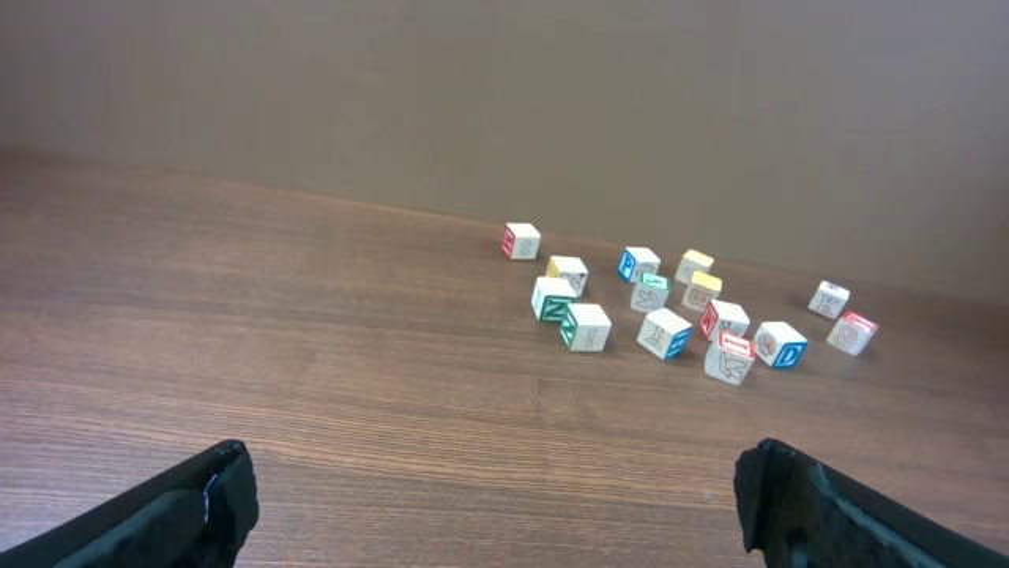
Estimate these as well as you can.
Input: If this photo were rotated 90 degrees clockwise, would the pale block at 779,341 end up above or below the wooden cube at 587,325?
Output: Below.
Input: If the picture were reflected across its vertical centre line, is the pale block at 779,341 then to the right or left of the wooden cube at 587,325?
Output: Left.
